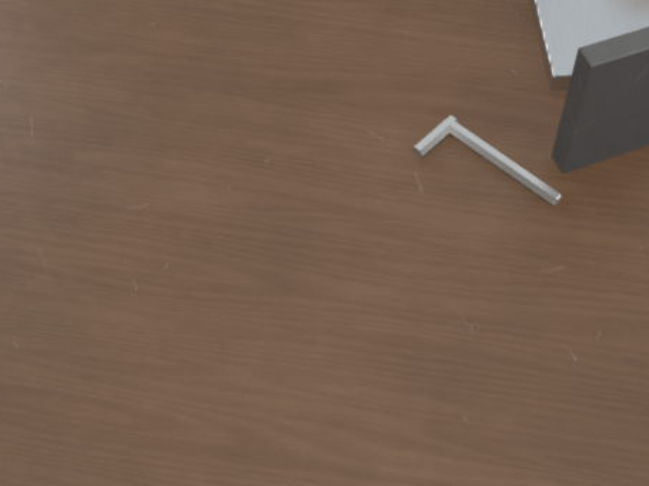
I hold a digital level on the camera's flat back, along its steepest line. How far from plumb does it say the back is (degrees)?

57

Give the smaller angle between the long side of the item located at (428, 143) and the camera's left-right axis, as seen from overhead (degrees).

45

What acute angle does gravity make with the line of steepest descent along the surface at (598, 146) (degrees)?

0

